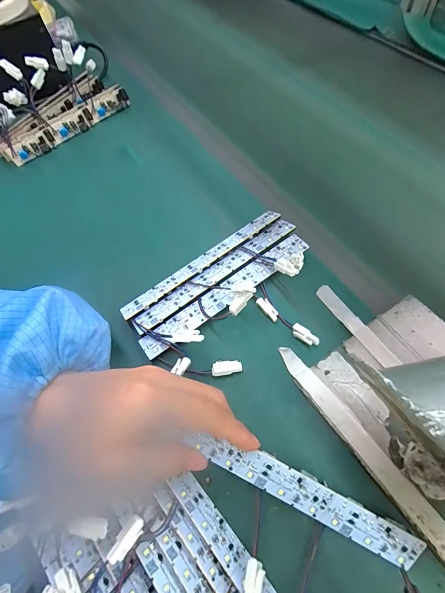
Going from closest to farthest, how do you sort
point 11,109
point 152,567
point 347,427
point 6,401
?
1. point 6,401
2. point 152,567
3. point 347,427
4. point 11,109

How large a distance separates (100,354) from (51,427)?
7.4cm

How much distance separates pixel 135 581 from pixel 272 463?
4.75 inches

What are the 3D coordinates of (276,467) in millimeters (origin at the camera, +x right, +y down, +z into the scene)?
(37, 117, 216)

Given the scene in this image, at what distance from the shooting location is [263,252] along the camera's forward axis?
1.066ft

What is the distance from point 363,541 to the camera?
21.3cm

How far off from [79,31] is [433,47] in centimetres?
65.9

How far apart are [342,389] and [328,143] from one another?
341 mm

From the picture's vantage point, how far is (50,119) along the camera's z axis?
18.56 inches

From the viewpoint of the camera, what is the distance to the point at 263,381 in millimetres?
279

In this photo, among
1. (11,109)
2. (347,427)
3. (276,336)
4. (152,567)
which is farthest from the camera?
(11,109)

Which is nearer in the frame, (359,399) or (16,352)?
(16,352)

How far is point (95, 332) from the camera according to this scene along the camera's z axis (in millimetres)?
247

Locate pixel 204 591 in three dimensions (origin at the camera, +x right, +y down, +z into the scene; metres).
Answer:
(-0.012, 0.191, 0.205)

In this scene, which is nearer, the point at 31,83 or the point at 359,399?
the point at 359,399

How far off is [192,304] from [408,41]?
0.572 metres

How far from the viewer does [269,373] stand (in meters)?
0.281

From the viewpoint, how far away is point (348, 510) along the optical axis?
0.212 m

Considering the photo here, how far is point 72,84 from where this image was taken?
1.575ft

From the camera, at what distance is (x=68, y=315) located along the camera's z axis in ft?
0.765

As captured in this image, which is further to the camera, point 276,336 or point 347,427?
point 276,336

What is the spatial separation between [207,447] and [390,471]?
0.456ft

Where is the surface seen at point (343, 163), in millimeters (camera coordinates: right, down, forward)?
(166, -184, 436)
